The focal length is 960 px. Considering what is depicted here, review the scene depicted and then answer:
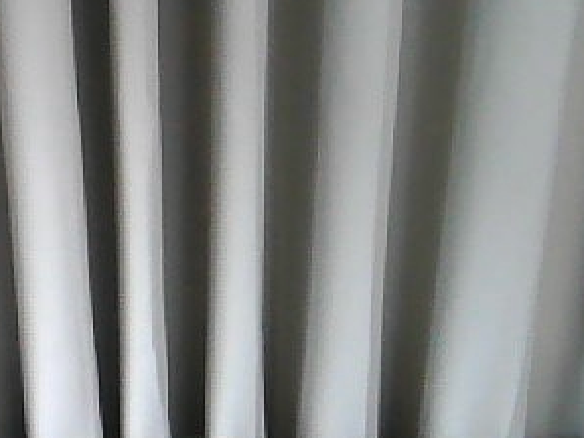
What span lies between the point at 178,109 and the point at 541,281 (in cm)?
31.3

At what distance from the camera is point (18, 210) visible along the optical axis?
0.718 meters

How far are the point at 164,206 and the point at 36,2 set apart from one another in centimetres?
17.5

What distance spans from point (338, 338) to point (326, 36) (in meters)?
0.240

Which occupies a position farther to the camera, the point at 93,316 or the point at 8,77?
the point at 93,316

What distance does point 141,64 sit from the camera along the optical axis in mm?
685

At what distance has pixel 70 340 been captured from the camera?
0.753 m

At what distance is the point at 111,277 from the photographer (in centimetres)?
76.0

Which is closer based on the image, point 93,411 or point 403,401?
point 93,411

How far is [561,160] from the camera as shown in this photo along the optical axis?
0.748 meters

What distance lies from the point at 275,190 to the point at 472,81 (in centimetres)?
16.4

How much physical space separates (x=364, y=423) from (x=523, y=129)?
27.0 cm

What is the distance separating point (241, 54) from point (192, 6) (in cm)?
5.0

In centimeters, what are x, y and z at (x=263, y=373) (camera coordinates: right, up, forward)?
(-2.3, -12.7, 78.9)

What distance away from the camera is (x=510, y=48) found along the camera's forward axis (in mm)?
713

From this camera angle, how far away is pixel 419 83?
745 mm

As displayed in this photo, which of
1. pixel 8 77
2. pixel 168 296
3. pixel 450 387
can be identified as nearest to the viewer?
pixel 8 77

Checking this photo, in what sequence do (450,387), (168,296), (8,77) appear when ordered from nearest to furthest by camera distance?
(8,77) → (168,296) → (450,387)

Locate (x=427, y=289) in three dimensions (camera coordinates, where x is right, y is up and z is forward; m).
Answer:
(0.109, -0.057, 0.798)

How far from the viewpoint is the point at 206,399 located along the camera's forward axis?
80.3 cm

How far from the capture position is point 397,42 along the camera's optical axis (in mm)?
698

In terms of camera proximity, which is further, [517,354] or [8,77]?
[517,354]

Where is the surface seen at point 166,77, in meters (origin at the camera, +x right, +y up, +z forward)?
(-0.091, 0.103, 0.706)
